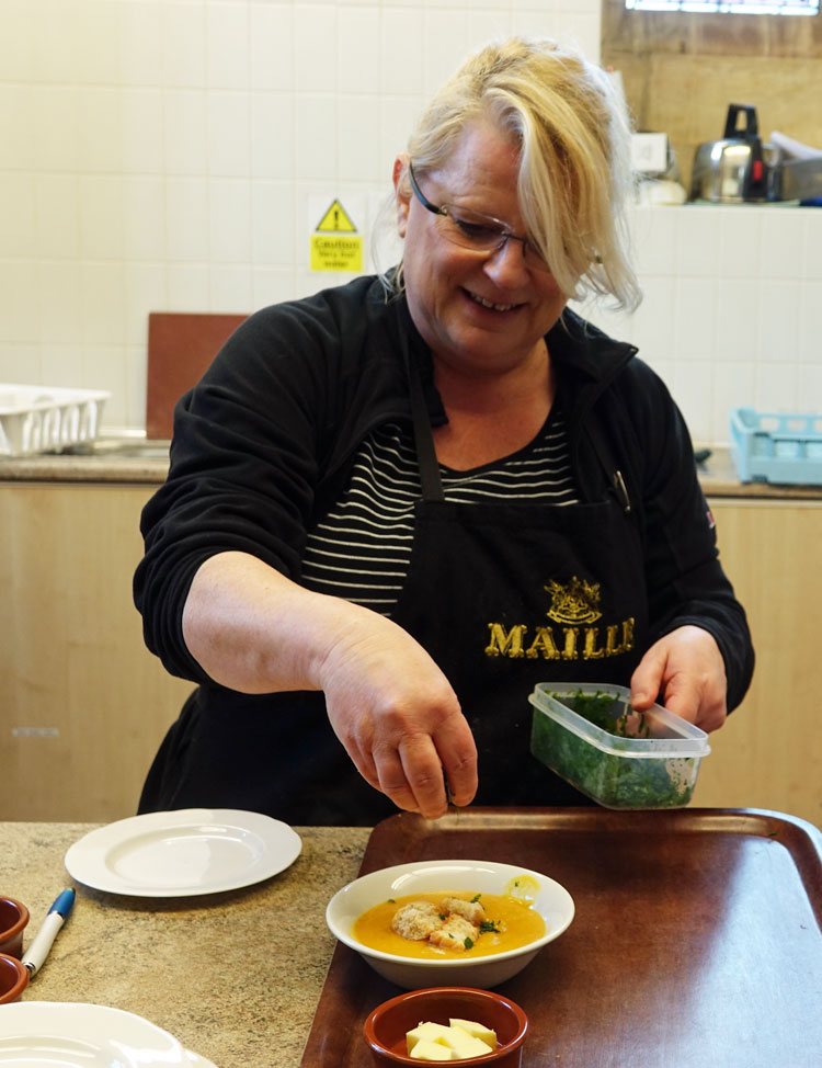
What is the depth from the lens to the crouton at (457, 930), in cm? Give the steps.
Opposite edges: (430, 934), (479, 934)
Physical size across the view ~ 3.6 cm
Size in the image = 479 - 430 = 49 px
Focal length ~ 1170 px
Depth = focal length * physical size / size in the image = 1170 * 3.6 / 49 = 86.0 cm
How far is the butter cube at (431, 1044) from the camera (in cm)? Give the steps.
Opposite edges: (406, 1049), (451, 1049)
Physical size across the view ~ 2.7 cm
Size in the image = 451 - 406 = 45 px
Depth = focal length * physical size / size in the image = 1170 * 2.7 / 45 = 70.2 cm
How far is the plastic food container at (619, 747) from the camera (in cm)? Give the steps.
Opposite edges: (529, 701), (693, 791)
Physical size across the view ~ 17.5 cm
Size in the image = sqrt((693 - 529)**2 + (791 - 701)**2) = 187 px
Depth = focal length * physical size / size in the image = 1170 * 17.5 / 187 = 109.5 cm
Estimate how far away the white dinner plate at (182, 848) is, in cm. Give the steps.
Opposite edges: (65, 853), (300, 853)
Physical size across the view ~ 21.4 cm
Size in the image = 300 - 65 = 235 px
Depth = focal length * physical size / size in the image = 1170 * 21.4 / 235 = 106.5 cm
